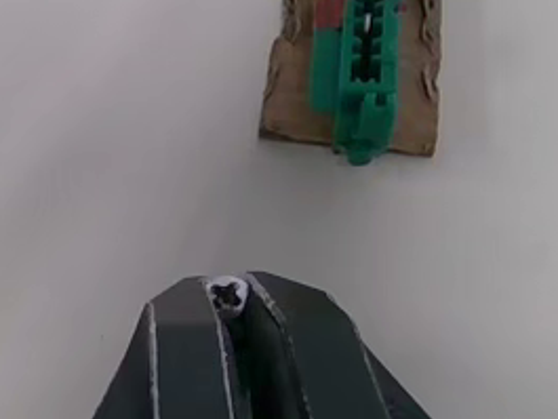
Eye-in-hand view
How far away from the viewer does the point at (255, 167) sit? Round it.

0.14 m

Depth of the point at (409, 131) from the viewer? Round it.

0.14 m

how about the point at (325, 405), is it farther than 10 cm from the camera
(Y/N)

N

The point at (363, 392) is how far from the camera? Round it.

0.07 m

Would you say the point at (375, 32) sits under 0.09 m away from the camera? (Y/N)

N

